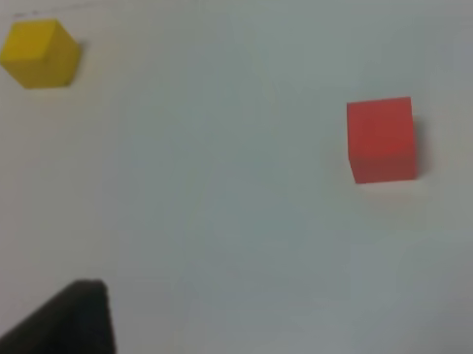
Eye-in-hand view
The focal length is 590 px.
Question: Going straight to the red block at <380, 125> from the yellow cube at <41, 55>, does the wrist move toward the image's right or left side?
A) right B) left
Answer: A) right

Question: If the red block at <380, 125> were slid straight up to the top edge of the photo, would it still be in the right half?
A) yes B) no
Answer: A) yes

